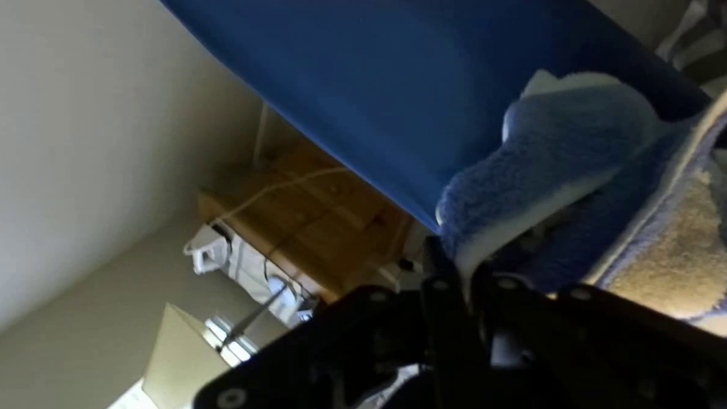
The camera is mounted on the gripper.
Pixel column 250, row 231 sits 1.6 m from the camera.
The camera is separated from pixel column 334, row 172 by 1.9 m.
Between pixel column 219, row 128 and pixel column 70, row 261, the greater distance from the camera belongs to pixel column 219, row 128.
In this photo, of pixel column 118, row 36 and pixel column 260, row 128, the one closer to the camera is pixel column 118, row 36.
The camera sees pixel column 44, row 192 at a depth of 1.3 m.
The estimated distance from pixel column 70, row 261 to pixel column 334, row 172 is 1.0 m.
